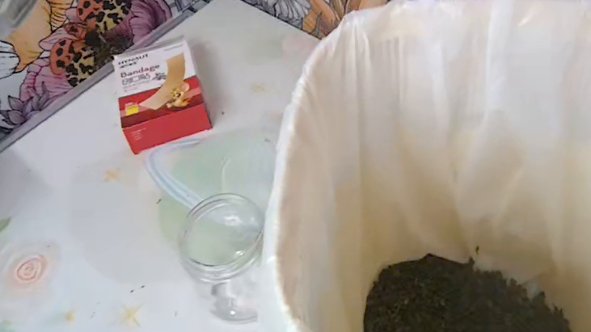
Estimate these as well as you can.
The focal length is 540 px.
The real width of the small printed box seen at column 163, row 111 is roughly 10.1 cm.
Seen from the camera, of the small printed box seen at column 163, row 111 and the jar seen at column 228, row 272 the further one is the small printed box.
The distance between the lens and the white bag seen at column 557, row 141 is 38.8 cm.
